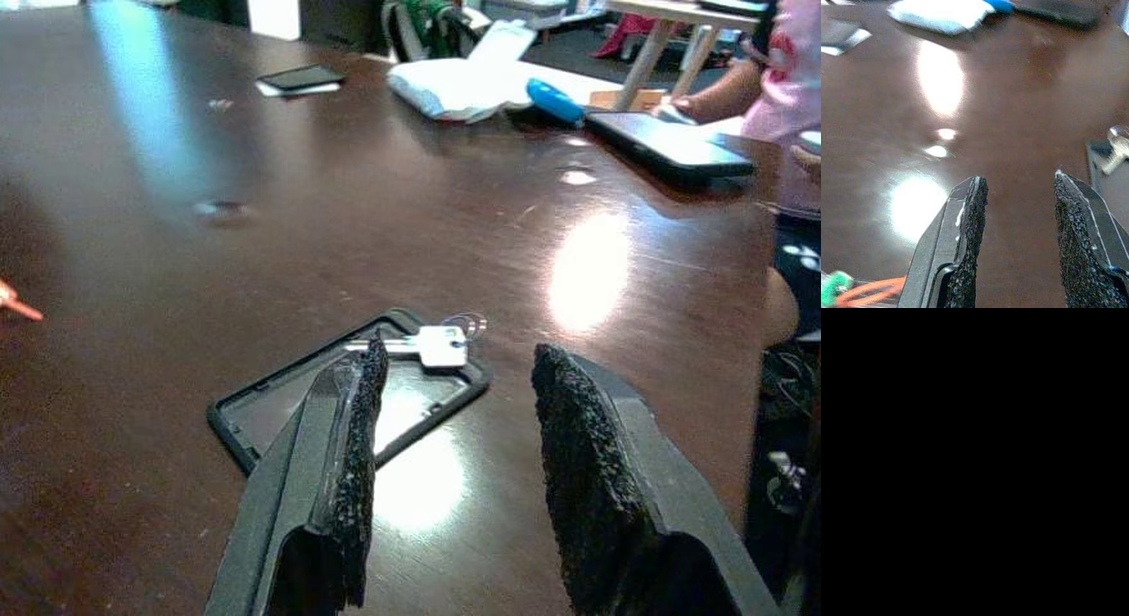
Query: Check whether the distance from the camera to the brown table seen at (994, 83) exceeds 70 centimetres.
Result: No
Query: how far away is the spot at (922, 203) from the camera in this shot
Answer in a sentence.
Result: The camera depth at the spot at (922, 203) is 21.9 centimetres.
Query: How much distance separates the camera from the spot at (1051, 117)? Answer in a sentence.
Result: The camera depth at the spot at (1051, 117) is 29.2 centimetres.
